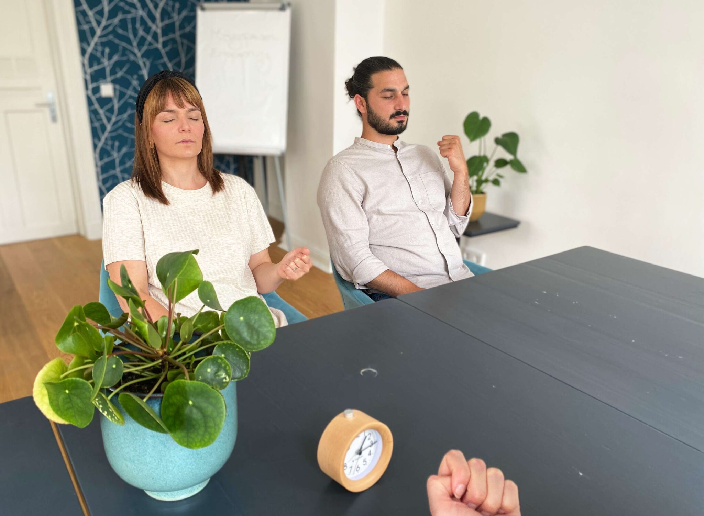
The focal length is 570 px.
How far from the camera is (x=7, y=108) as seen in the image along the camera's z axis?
4.07m

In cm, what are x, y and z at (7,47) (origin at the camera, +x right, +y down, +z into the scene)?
(-243, -148, 399)

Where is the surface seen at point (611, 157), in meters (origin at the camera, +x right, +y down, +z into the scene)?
(1.15, -0.45, 2.53)

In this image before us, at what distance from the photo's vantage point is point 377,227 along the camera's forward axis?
2047 mm

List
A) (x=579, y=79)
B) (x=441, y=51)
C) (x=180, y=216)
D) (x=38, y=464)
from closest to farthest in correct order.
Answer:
(x=38, y=464), (x=180, y=216), (x=579, y=79), (x=441, y=51)

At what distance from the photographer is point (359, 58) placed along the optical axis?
3.52m

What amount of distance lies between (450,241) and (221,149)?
2332 millimetres

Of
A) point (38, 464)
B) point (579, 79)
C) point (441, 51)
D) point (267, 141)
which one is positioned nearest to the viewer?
point (38, 464)

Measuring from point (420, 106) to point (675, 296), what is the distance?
2.17 meters

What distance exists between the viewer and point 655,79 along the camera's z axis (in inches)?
91.7

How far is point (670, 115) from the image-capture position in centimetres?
230

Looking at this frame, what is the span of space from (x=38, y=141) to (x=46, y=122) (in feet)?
0.51

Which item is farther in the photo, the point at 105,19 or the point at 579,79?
the point at 105,19

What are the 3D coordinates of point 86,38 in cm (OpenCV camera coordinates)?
(-192, -159, 411)

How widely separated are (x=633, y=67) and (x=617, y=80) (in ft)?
0.26

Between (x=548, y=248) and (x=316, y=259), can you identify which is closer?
(x=548, y=248)

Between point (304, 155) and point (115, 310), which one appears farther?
point (304, 155)

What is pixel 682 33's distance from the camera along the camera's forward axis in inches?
87.2

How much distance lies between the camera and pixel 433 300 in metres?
1.46

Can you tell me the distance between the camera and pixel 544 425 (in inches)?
37.2

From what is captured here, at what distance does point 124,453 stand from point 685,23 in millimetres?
2455

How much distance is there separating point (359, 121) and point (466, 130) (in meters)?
0.98

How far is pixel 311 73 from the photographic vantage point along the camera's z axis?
374 cm
